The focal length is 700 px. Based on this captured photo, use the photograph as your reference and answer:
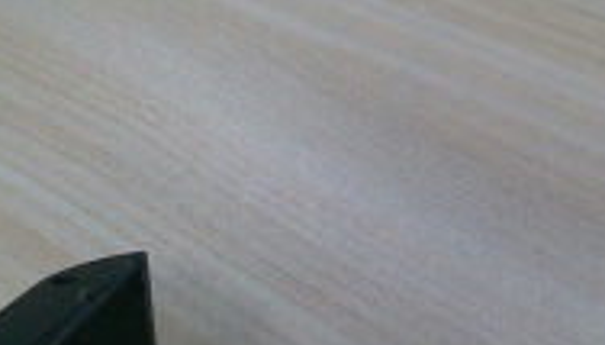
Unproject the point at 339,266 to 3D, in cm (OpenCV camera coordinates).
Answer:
(0.6, 1.5, 11.0)

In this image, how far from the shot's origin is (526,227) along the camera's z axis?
108 mm

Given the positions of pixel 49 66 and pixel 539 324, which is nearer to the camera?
pixel 539 324

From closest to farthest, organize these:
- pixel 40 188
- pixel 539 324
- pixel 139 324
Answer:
pixel 139 324
pixel 539 324
pixel 40 188

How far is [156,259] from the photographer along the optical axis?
4.53 inches

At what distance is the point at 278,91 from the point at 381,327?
0.156ft

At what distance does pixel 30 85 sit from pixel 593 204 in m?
0.102

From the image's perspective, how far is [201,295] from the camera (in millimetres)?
111

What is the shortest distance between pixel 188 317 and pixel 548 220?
0.058 meters

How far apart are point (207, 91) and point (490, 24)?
0.054 metres

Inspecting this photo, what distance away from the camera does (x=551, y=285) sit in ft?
0.336

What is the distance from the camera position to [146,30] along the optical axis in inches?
5.51

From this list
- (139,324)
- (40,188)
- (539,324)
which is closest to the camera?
(139,324)

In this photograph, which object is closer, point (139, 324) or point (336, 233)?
point (139, 324)

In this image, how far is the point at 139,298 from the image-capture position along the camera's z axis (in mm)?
79

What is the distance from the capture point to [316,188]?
117mm

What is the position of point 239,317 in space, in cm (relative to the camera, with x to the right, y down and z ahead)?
(-0.9, 2.2, 10.8)

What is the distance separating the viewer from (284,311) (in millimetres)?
107

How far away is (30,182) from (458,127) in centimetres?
7.3

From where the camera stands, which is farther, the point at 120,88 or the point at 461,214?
the point at 120,88

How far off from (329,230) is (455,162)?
0.95 inches

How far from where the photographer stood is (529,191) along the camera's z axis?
111mm

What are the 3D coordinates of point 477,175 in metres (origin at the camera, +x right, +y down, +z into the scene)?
(0.029, 0.001, 0.114)
